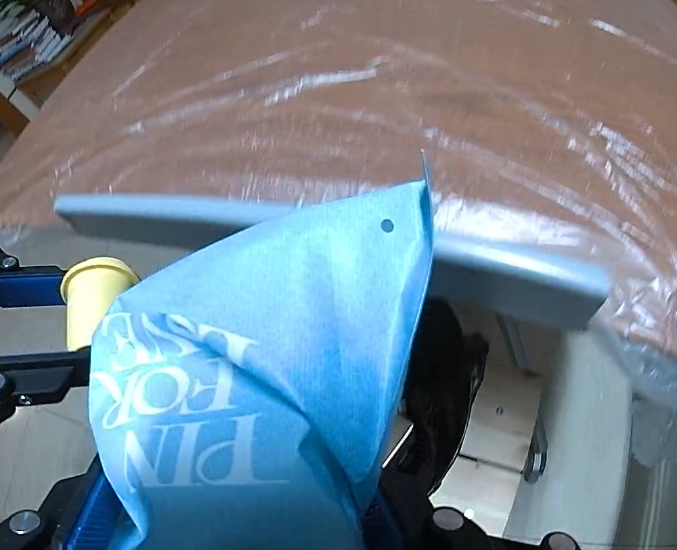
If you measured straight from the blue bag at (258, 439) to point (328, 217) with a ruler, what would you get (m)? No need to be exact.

0.05 m.

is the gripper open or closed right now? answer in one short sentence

It looks open, with the arms apart on either side of the view.

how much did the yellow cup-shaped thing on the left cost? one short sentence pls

I can't tell its price from the photo.

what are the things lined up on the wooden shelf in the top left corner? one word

Books

